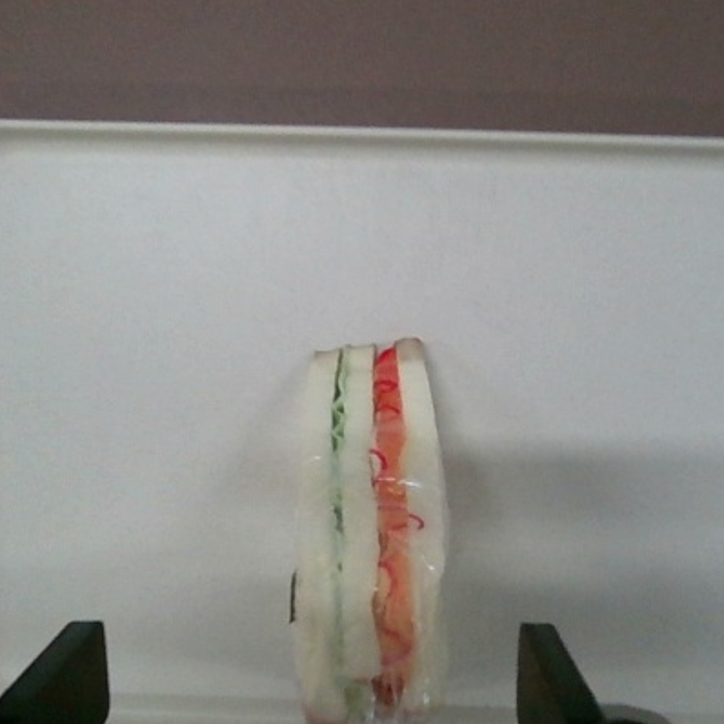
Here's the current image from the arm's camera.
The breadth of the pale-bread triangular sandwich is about 5.1 cm.
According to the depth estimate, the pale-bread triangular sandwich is 23.5 cm from the camera.
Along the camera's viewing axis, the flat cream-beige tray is 30.0 cm out.
